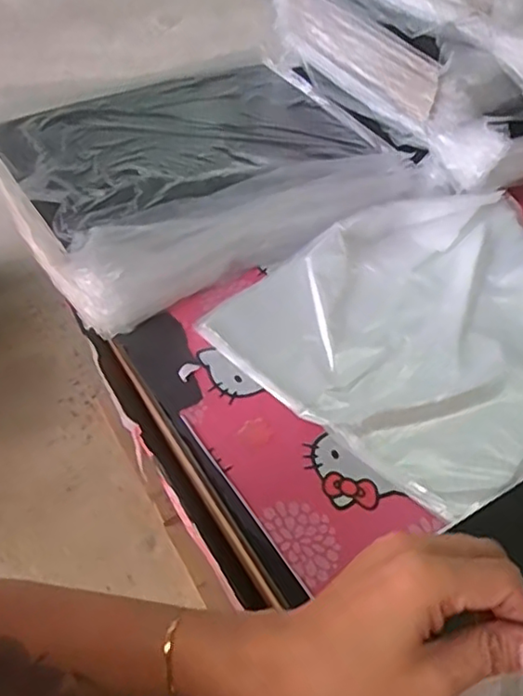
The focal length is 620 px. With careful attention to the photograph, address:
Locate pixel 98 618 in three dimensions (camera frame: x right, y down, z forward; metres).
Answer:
(-0.087, 0.144, 0.340)

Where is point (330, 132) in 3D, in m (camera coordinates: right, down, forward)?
(0.083, -0.262, 0.743)

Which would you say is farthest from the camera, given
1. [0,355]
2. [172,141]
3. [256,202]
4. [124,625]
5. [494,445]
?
[0,355]

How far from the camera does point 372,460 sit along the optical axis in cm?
53.1

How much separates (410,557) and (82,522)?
47.94 inches

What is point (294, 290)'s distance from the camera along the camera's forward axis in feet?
2.095

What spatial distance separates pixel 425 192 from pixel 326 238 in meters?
0.133

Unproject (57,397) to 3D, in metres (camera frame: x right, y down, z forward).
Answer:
(-0.524, 0.126, 1.604)

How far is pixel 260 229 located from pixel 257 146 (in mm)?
123

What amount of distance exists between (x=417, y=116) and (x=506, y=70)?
10.0 centimetres

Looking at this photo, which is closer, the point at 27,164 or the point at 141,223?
the point at 141,223

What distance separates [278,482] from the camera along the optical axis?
1.671 feet

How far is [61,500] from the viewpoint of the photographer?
1415mm

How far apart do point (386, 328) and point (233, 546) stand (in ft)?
0.886

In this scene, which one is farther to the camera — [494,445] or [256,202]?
[256,202]

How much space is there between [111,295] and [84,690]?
32.2 centimetres

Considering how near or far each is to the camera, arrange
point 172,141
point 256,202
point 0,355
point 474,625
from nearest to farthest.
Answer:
point 474,625 < point 256,202 < point 172,141 < point 0,355

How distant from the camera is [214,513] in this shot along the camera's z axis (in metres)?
0.500

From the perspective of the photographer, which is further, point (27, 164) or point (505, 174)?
point (505, 174)

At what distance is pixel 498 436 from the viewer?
0.555m

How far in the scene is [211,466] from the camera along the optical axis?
518 mm

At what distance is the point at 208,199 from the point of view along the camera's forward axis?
1.973 ft

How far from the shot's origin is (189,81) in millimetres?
782
